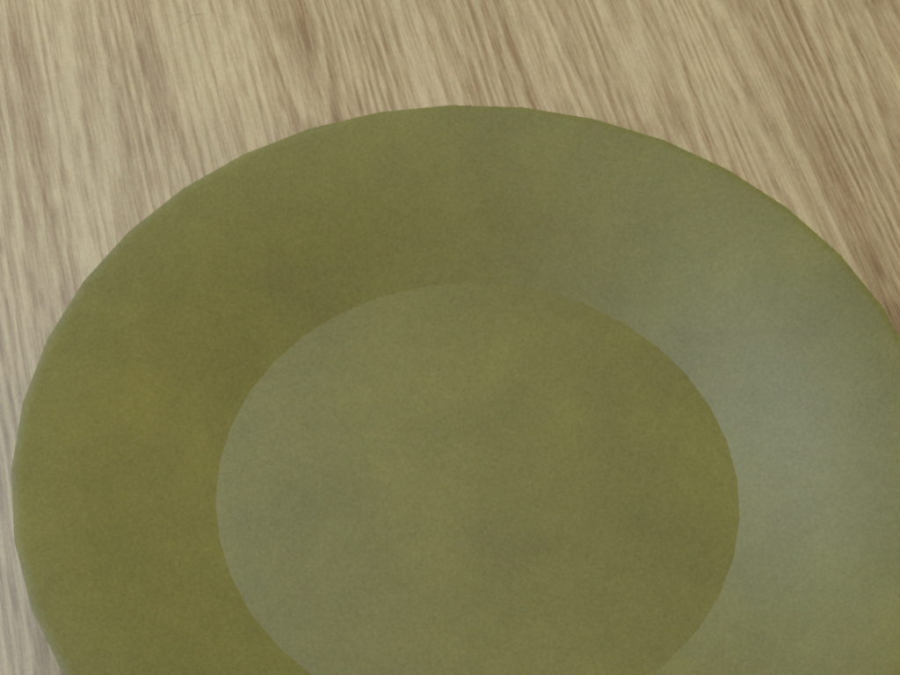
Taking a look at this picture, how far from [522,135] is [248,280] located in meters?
0.099

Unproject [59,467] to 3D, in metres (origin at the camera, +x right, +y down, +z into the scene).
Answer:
(-0.110, 0.037, 0.626)

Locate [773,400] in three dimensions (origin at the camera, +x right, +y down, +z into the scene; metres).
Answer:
(0.096, 0.019, 0.658)

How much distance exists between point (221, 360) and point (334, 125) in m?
0.087

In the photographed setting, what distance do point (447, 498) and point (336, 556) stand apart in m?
0.037

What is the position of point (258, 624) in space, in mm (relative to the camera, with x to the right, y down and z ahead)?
(-53, 80, 616)

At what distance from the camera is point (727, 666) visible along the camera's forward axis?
607 mm

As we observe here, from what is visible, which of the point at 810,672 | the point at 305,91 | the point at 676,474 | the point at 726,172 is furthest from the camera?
the point at 305,91

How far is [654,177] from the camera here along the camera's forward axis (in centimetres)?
69.4

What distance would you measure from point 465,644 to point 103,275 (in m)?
0.157

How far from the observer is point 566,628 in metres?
0.617

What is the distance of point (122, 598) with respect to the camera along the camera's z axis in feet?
1.994

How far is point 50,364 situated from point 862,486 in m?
0.236

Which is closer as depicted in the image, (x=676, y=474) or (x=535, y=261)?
(x=676, y=474)

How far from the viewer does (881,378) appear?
0.649m

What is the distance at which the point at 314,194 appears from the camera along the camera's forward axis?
2.268 feet

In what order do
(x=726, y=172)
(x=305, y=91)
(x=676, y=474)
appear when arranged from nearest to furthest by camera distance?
(x=676, y=474) → (x=726, y=172) → (x=305, y=91)

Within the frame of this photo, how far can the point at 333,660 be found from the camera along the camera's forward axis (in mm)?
610

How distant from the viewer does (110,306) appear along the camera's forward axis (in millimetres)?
659

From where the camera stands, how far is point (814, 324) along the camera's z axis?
66.5 centimetres

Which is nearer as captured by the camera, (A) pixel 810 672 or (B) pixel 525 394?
(A) pixel 810 672

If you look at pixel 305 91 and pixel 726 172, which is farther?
pixel 305 91

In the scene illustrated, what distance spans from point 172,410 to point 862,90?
0.261 metres
